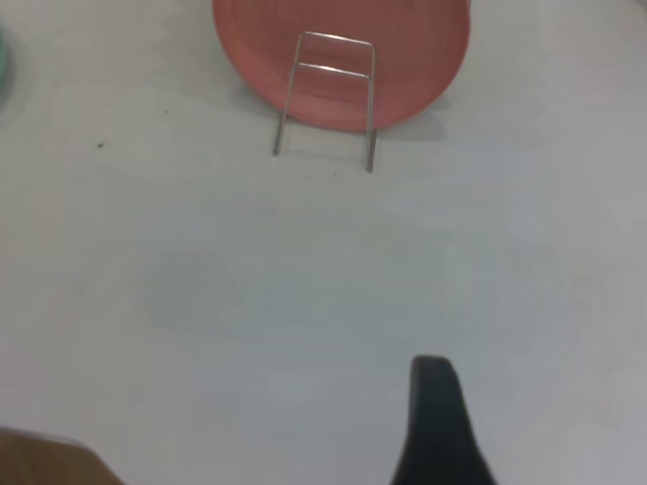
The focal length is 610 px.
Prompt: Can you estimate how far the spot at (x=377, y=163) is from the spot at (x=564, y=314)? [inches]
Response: 7.9

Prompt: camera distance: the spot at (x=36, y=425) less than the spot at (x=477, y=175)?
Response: Yes.

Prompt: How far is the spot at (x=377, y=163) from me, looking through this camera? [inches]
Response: 21.5

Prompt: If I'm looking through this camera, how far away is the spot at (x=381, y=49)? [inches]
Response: 20.8

